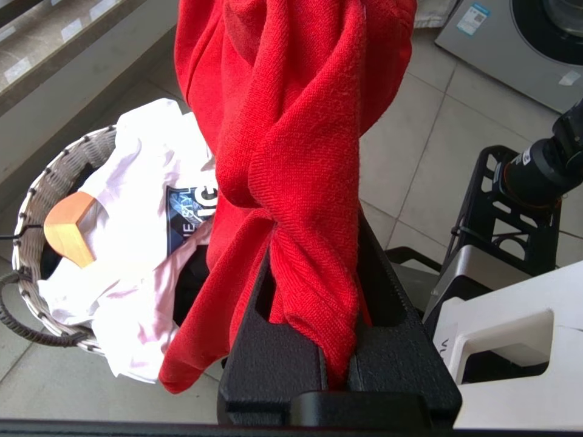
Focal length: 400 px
[request] What is the depth value of point column 27, row 393? No need to be exact. Tell me briefly.
[reply] Roughly 73cm.
[request] Quick check: how far is the laundry basket at pixel column 40, row 189 from the white printed shirt at pixel column 136, row 200? No need to be exact. Answer in a sentence.
[reply] It's about 14cm.
[request] Quick one: point column 95, row 55 or the laundry basket at pixel column 40, row 189, which is farther out from the camera? Tell me briefly.
[reply] Farther: point column 95, row 55
[request] Which is at less depth: the white printed shirt at pixel column 136, row 200 or point column 464, row 69? Reply in plain English.
[reply] The white printed shirt at pixel column 136, row 200, by the look of it.
[request] Could you estimate how far point column 430, row 303 is from the camera? No need to be exact. Answer in a sentence.
[reply] It's about 56cm away.
[request] Estimate the real-world distance between point column 115, row 252 and point column 115, row 279. No need to be exact. Tell me briefly.
[reply] Just about 4cm.
[request] Depth estimate for point column 441, row 127, please. No need to be exact. Answer in a sentence.
[reply] It's about 132cm away.
